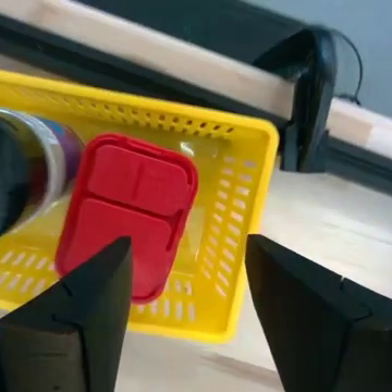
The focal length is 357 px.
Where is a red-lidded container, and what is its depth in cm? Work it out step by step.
Pixel: (127, 213)
Edges: (70, 199), (182, 235)
Apparent size = √((182 − 70)² + (235 − 199)²) = 118 px
Real size ≈ 4.6 cm
Depth = focal length × real size ÷ apparent size = 357 × 4.6 ÷ 118 = 13.9 cm
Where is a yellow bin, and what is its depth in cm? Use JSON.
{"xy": [253, 135], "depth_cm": 17.6}
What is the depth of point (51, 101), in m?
0.182
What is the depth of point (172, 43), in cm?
21.2
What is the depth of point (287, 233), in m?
0.231
